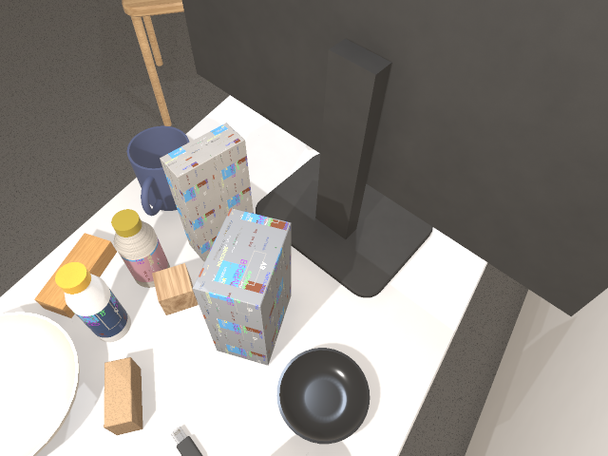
<question>Please verify whether the lens is less than 40in from the cube at 174,289. Return a boolean.</question>
<answer>true</answer>
<question>Do you think the box at 123,396 or point 37,177 is closer to the camera? Answer in a sentence.</question>
<answer>Between the box at 123,396 and point 37,177, the one closer to the camera is the box at 123,396.</answer>
<question>If I'm looking through this camera, how far away is the monitor at 429,130? [inches] Answer in a sentence.</question>
<answer>From the viewpoint of this photo, the monitor at 429,130 is 17.1in away.</answer>
<question>Estimate the distance between the camera and point 451,279. [inches] Tell me briefly.</question>
<answer>The camera sees point 451,279 at a depth of 23.7in.</answer>
